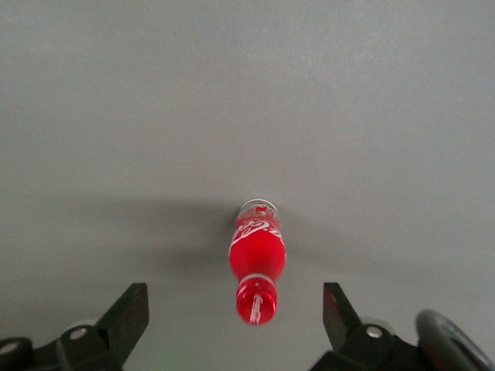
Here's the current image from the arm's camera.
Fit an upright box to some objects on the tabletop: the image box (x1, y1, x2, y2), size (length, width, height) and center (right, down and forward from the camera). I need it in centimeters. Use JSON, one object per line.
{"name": "red Coca-Cola bottle", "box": [229, 199, 285, 325], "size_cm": [4.4, 3.2, 18.4], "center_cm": [0.9, 4.9, 26.7]}

